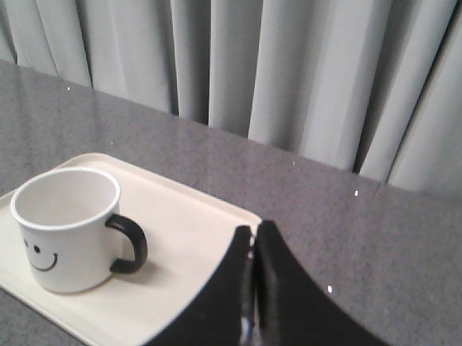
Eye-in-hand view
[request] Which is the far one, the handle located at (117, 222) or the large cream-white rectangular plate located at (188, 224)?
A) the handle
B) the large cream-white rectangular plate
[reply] B
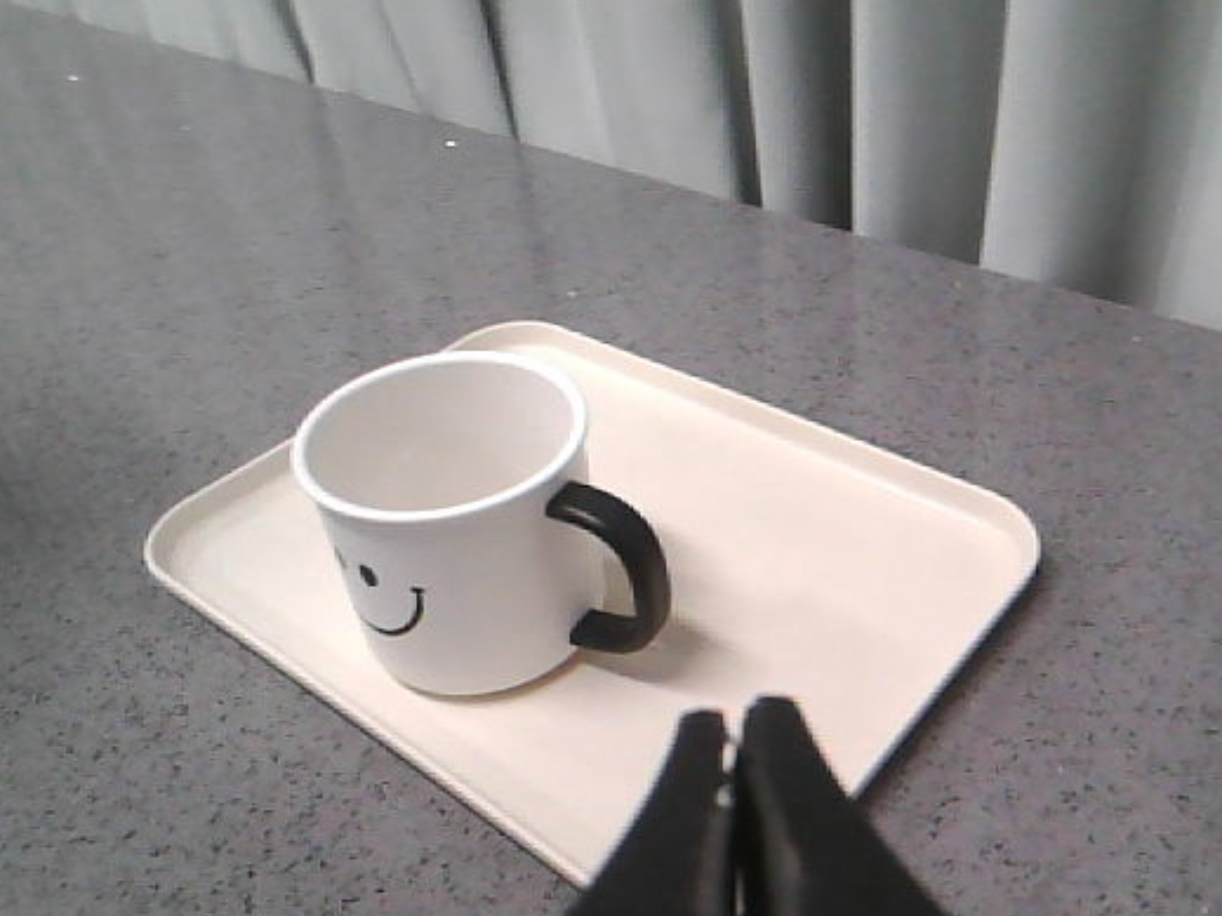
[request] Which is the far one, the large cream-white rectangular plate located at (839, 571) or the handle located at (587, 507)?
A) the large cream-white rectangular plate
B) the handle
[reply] A
